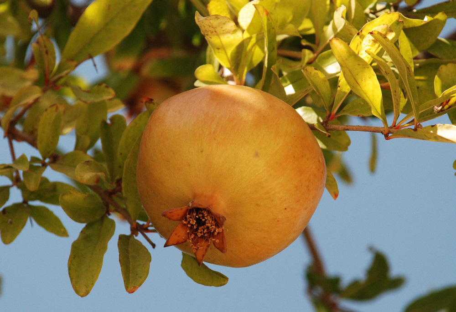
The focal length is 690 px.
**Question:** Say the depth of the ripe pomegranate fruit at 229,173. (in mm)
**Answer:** ~306 mm

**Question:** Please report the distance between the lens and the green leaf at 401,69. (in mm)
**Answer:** ~324 mm

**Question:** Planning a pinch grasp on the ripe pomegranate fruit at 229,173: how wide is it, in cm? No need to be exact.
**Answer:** ~9 cm

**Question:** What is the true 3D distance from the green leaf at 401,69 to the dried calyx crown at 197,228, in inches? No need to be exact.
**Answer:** ~5 in

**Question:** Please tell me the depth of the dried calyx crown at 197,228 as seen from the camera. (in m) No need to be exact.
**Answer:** ~0.32 m

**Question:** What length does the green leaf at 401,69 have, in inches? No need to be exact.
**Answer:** ~2 in

